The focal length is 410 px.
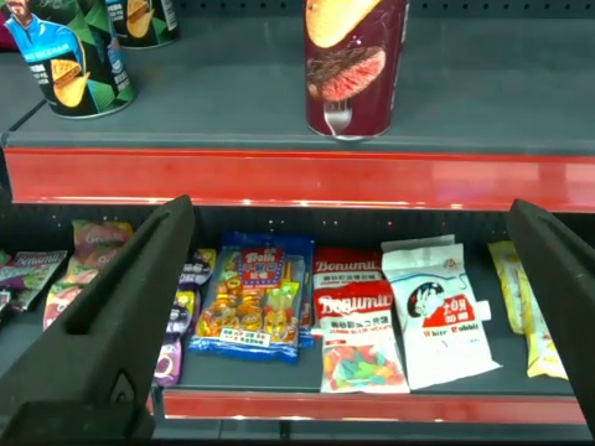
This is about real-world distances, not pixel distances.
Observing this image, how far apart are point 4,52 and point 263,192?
1.157ft

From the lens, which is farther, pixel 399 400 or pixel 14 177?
pixel 399 400

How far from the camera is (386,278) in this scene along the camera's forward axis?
65.1 centimetres

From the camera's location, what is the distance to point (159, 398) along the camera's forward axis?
1.927 feet

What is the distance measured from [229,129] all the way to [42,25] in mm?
140

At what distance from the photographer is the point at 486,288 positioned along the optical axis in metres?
0.676

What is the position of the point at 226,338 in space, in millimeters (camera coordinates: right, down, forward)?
(-105, 173, 602)

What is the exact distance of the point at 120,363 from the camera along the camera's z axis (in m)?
0.076

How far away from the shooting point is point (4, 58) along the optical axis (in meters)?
0.426

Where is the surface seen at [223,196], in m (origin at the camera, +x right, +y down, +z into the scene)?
(-0.053, -0.019, 0.294)

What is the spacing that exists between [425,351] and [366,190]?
395 millimetres

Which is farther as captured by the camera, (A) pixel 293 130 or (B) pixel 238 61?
(B) pixel 238 61

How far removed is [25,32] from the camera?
291 millimetres

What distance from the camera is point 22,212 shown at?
0.779 meters

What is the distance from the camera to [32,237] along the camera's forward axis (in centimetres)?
82.1

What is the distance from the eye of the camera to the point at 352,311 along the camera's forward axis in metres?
0.613

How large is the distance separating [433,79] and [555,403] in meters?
0.501

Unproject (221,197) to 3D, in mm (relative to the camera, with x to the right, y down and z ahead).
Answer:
(-55, -18, 294)

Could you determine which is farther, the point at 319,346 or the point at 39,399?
the point at 319,346

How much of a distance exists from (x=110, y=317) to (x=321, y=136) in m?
0.227

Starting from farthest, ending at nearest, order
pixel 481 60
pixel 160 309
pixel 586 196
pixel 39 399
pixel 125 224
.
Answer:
pixel 125 224 → pixel 481 60 → pixel 586 196 → pixel 160 309 → pixel 39 399

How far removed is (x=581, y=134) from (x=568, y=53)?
17.9 cm

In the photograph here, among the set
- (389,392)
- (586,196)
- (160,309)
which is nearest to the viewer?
(160,309)
